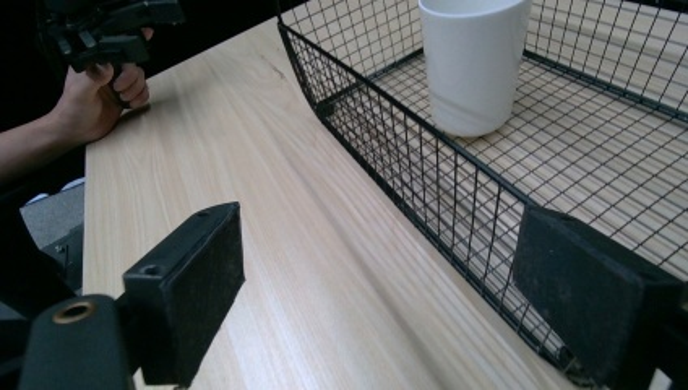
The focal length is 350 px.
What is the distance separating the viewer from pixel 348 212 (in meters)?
0.283

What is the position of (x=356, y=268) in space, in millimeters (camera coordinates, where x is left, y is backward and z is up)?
(-9, -249, -52)

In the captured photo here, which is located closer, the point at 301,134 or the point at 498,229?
the point at 498,229

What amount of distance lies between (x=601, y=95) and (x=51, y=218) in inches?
75.60

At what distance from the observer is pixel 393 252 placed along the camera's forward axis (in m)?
0.249

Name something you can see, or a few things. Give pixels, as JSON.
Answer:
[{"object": "basket wall", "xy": [422, 171]}]

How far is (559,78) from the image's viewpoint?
316mm

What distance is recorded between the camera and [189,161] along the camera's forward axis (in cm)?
37.8

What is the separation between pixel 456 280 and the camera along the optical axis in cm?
22.5

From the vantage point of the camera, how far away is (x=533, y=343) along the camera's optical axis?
0.189 meters

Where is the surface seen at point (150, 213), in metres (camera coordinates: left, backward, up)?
(0.187, -0.339, -0.018)

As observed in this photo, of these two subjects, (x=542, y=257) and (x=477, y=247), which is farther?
(x=477, y=247)

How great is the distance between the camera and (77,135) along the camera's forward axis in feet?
1.423

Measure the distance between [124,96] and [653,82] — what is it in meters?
0.552

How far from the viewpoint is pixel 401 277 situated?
23.6cm

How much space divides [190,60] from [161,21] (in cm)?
12.8

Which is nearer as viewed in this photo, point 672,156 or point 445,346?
point 445,346

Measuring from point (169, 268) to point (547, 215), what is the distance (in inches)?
3.07
